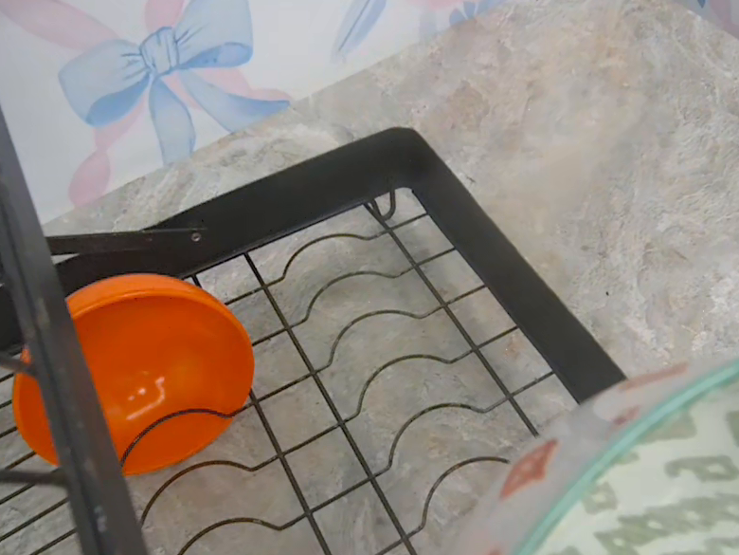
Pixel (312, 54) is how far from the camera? Approx. 21.8 inches
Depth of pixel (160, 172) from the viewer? Approx. 20.3 inches
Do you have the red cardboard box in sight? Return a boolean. False
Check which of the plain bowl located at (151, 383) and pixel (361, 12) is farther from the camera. Pixel (361, 12)
